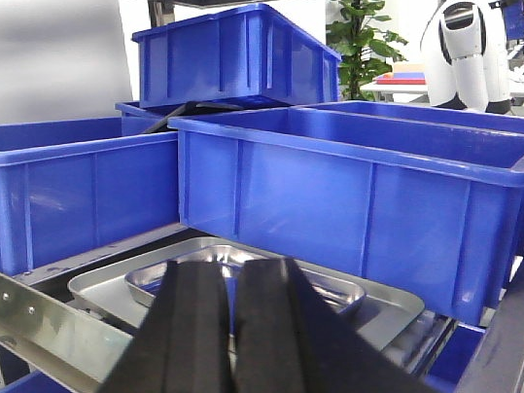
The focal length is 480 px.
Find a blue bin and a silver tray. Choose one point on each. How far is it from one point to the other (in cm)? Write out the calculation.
Blue bin: pixel (372, 198), depth ≈ 55.9 cm
Silver tray: pixel (344, 296), depth ≈ 54.6 cm
Gap across the image ≈ 11.6 cm
Depth gap = 55.9 − 54.6 = 1.3 cm
Distance = √(gap across the image² + depth gap²) = √(11.6² + 1.3²) = 11.7 cm
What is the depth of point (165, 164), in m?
0.779
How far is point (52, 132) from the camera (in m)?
0.976
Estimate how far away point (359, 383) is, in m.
0.068
